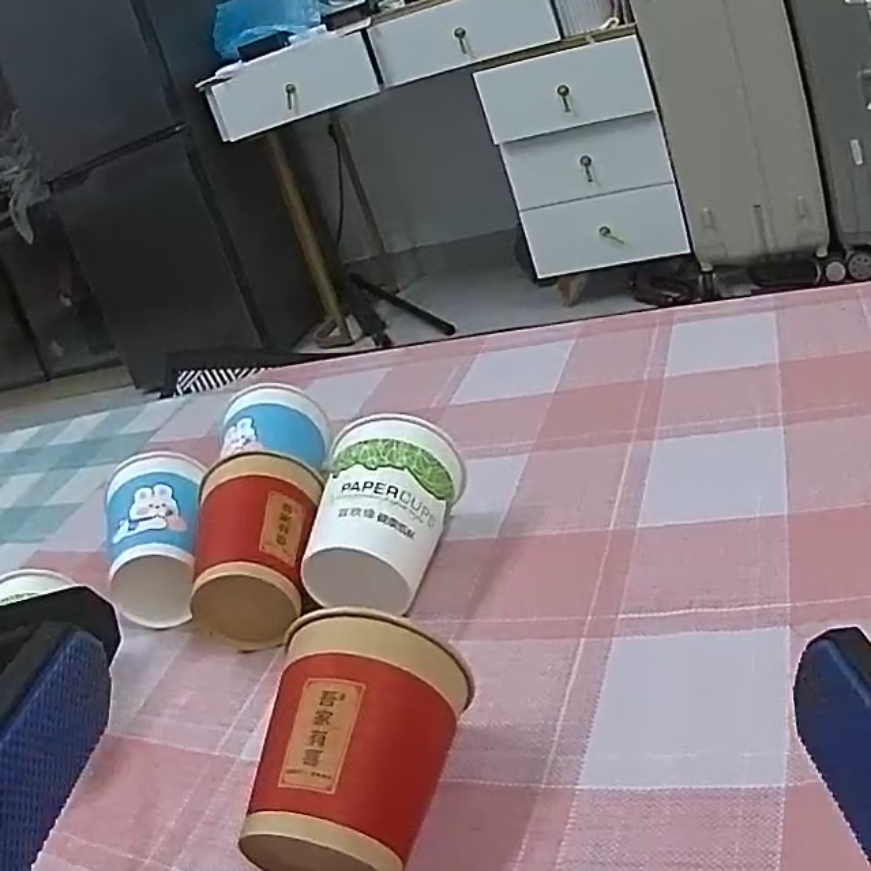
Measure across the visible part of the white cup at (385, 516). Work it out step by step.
Actual size ~ 5.9 cm
Edge pixels: (321, 499), (441, 531)
Apparent size = sqrt((441 - 321)**2 + (531 - 499)**2) = 124 px
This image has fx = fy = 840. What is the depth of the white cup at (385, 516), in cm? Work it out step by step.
Distance from the camera = focal length * actual size / apparent size = 840 * 5.9 / 124 = 40.0 cm
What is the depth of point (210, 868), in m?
0.282
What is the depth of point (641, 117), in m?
1.621
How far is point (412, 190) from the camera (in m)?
2.379
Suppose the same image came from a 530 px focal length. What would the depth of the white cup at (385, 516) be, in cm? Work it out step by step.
Distance from the camera = focal length * actual size / apparent size = 530 * 5.9 / 124 = 25.2 cm
